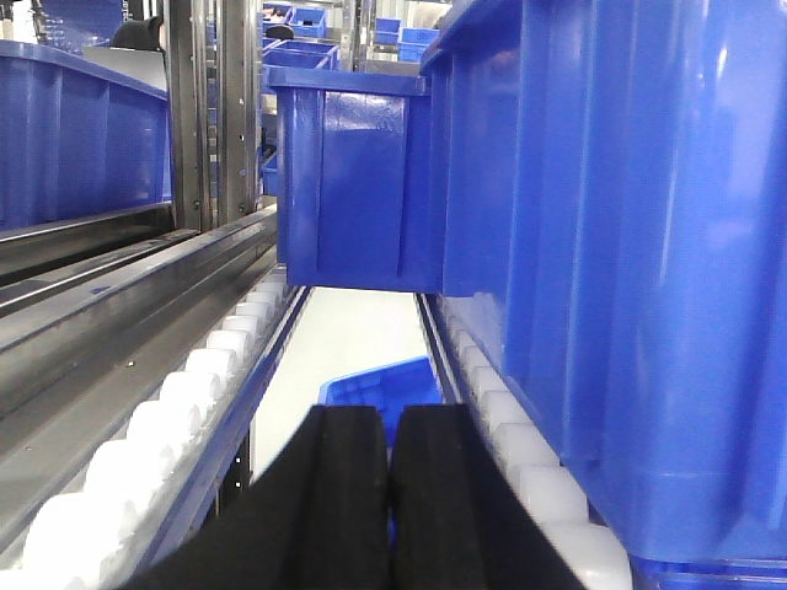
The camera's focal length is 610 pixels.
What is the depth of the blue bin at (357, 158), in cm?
51.5
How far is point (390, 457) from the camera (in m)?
0.090
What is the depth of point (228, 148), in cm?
86.5
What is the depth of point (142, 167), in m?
0.862
